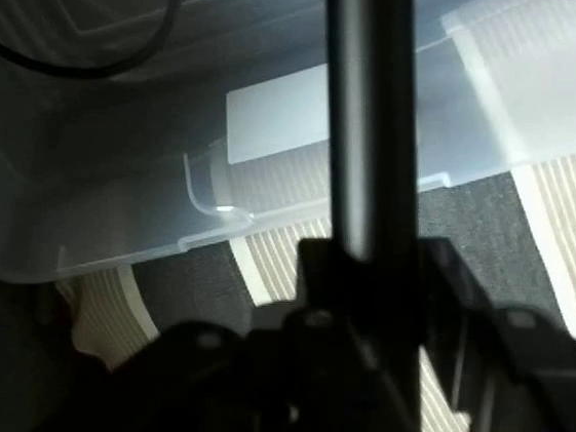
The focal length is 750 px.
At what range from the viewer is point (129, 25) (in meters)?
0.45

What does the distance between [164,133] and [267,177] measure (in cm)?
7.6

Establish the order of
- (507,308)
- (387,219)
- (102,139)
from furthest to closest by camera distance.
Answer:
(102,139)
(387,219)
(507,308)

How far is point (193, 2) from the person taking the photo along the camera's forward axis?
434 millimetres

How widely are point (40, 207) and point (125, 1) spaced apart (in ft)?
0.43

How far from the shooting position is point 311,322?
0.415 feet

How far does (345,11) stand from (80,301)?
35.5cm

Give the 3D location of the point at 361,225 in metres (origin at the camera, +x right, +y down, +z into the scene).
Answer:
(0.015, 0.002, 0.158)

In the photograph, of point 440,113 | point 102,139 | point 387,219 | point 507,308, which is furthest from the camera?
point 102,139

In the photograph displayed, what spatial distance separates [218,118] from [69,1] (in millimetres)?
114

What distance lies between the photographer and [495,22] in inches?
16.61

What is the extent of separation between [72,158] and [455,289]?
35.0cm

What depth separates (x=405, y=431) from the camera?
93 mm

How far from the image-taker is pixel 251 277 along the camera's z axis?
43.1 centimetres

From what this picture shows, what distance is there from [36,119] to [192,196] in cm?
12.7

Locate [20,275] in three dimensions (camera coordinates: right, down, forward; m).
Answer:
(-0.150, 0.033, 0.411)

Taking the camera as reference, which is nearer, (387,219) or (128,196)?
(387,219)

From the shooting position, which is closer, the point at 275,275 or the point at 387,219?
the point at 387,219

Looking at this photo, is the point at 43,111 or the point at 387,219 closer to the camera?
the point at 387,219

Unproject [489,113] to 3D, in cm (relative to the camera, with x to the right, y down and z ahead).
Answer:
(10.3, -5.3, 39.6)

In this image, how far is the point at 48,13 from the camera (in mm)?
441

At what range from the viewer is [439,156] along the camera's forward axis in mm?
386

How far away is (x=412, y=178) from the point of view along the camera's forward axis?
15.9 cm
